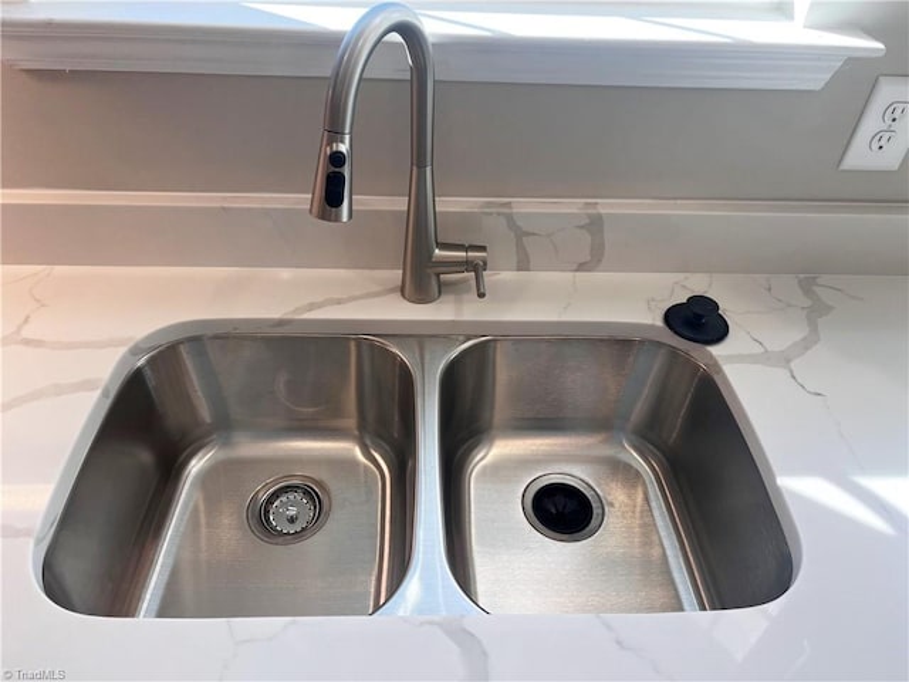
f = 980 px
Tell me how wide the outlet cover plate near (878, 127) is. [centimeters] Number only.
6.1
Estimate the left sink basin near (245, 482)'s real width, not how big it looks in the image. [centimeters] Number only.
33.6
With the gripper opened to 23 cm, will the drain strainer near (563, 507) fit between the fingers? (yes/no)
Yes
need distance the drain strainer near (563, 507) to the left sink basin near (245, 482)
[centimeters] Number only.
38.0
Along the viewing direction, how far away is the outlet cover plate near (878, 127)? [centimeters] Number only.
112.8
